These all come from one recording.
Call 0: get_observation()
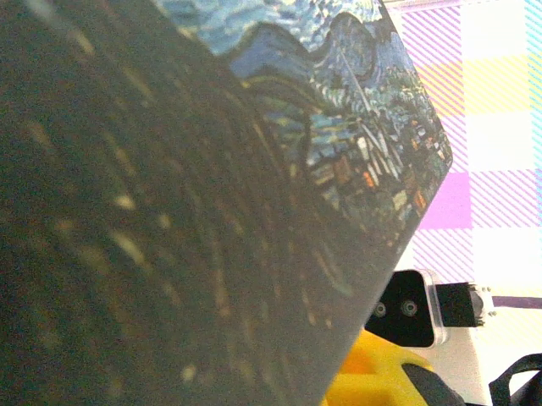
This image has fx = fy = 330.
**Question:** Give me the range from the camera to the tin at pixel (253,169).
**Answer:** 5.0 centimeters

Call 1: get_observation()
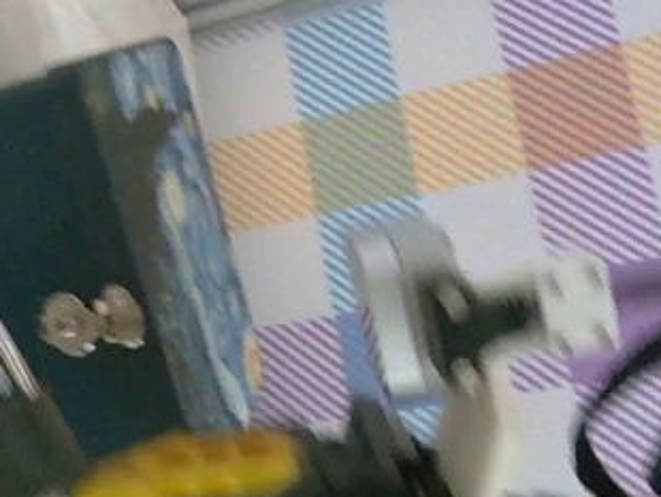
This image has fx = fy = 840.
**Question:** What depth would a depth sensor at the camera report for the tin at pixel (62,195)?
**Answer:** 27.2 centimeters

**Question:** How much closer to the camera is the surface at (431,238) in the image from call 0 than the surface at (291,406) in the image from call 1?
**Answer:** 20.4 centimeters

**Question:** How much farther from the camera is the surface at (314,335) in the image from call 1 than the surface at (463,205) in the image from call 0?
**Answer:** 21.7 centimeters

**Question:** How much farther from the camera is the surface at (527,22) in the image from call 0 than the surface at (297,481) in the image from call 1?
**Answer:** 29.2 centimeters

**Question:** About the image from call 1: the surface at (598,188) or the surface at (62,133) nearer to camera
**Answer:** the surface at (62,133)

